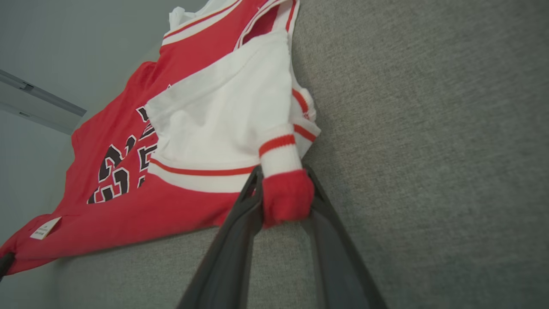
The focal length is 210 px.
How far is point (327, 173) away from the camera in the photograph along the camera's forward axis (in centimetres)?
11.3

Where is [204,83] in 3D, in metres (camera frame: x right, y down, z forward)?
(-0.052, -0.050, 0.153)

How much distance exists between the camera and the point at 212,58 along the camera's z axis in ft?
0.582

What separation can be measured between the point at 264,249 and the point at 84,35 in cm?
80.1

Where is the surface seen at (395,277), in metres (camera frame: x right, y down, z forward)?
(0.052, 0.054, 0.089)

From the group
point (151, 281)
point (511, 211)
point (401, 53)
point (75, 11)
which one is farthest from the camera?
point (75, 11)

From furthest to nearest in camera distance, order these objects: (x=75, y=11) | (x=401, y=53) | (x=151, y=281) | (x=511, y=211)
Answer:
(x=75, y=11) > (x=151, y=281) > (x=401, y=53) > (x=511, y=211)

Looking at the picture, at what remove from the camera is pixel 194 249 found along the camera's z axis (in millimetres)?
146

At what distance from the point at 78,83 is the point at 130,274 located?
869 millimetres

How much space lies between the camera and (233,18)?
0.179 metres

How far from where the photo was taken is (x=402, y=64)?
0.110 m

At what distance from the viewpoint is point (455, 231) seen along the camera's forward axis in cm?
8.3

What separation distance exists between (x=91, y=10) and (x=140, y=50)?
0.146 metres

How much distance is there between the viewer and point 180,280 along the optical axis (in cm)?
14.4

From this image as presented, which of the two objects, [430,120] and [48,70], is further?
[48,70]

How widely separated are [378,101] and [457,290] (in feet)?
0.291

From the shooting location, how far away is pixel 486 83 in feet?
0.292

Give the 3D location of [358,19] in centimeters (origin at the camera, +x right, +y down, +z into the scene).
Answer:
(5.3, -8.5, 13.3)

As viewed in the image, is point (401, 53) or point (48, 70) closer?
point (401, 53)

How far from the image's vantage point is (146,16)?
0.546m

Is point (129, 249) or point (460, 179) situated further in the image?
point (129, 249)

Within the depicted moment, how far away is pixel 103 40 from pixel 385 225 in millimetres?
825

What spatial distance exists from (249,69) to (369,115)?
80 millimetres
